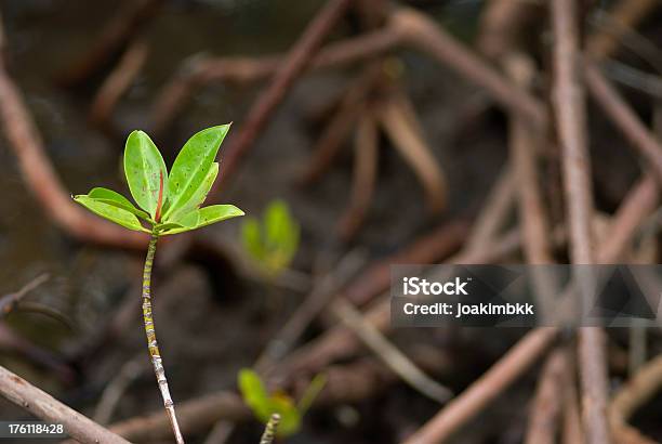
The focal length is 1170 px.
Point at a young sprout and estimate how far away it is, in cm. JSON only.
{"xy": [277, 401], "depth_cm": 140.3}
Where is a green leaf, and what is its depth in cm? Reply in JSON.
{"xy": [194, 166], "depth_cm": 95.5}
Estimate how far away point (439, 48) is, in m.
1.809
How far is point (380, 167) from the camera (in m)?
2.013
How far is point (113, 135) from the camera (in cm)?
196.9
